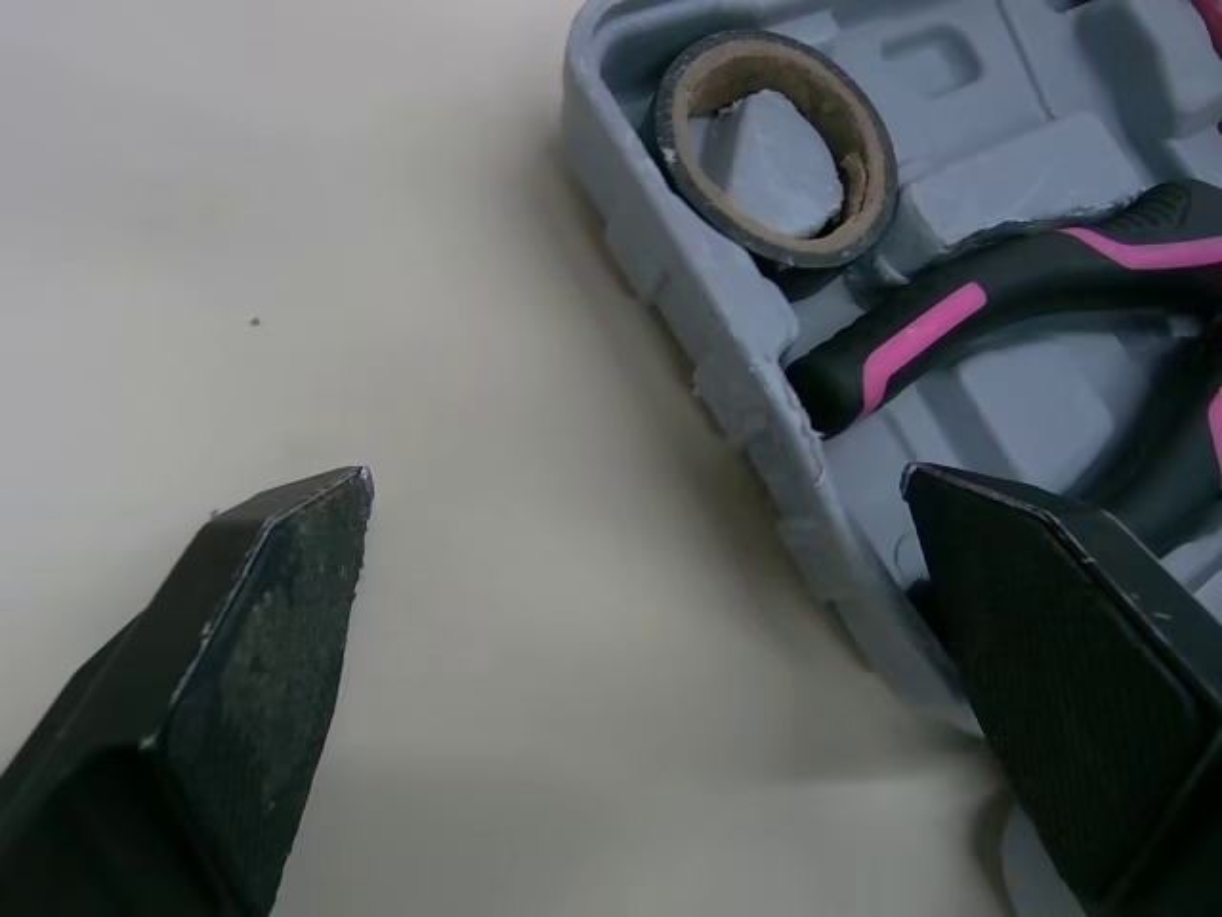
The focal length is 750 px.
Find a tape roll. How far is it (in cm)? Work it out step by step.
Location: (774, 144)
Edge pixels: (682, 53), (872, 243)
Span in the image = sqrt((872 - 682)^2 + (243 - 53)^2) = 269 px
Physical span ≈ 3.9 cm
Distance = focal length * physical span / span in the image = 750 * 3.9 / 269 = 10.9 cm
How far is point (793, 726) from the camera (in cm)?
10.4
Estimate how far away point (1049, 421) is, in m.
0.119
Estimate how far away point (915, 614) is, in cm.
9.3
